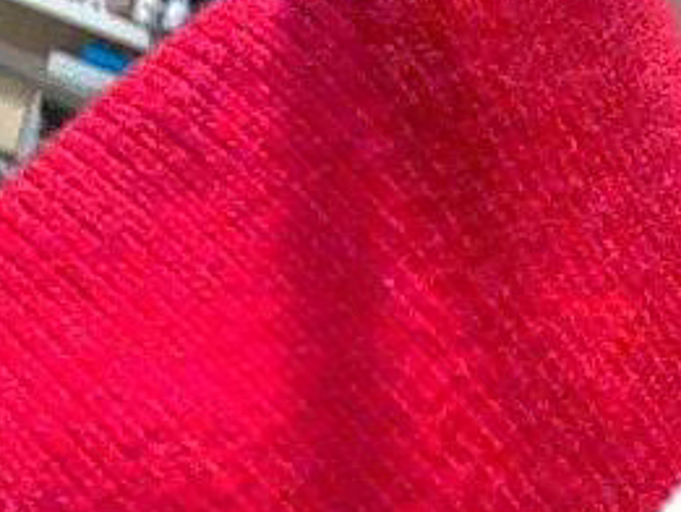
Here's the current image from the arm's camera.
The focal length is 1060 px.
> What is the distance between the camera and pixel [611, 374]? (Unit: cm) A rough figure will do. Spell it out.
six centimetres
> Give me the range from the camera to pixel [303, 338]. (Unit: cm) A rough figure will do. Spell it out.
six centimetres
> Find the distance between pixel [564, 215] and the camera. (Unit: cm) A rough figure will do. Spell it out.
six centimetres
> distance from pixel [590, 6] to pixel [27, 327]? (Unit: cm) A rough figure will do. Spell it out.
four centimetres
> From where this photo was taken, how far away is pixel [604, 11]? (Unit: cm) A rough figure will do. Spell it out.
seven centimetres
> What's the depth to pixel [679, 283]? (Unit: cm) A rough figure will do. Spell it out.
six centimetres
